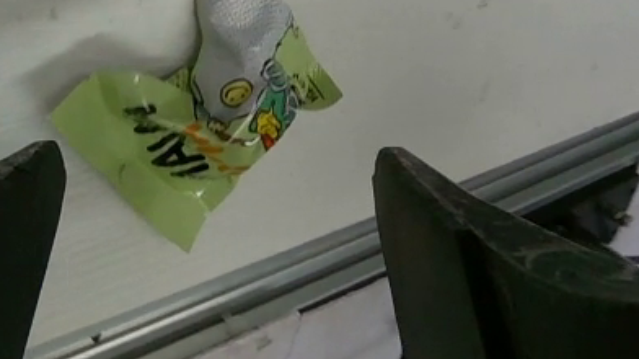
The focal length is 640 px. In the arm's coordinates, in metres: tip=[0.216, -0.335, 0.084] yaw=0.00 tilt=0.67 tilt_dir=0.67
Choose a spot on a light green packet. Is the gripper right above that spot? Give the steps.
Light green packet: at (202, 106)
Where the gripper would land: (126, 71)
Error right in the picture ≈ 0.023 m
Error up in the picture ≈ -0.017 m
Picture right, in the arm's axes = (cos(yaw), sin(yaw)) = (cos(0.00), sin(0.00)) = (1.000, 0.000)
Picture up, in the arm's axes = (-sin(yaw), cos(yaw)) = (0.000, 1.000)
Move = error right · picture right + error up · picture up = 0.023 · (1.000, 0.000) + (-0.017) · (0.000, 1.000) = (0.023, -0.017) m
Goal = tip + move = (0.216, -0.335) + (0.023, -0.017) = (0.239, -0.352) m
Length of the move = √(0.023² + (-0.017)²) = 0.029 m
Lined up (within 0.02 m)? 0.029 ≥ 0.02, so no
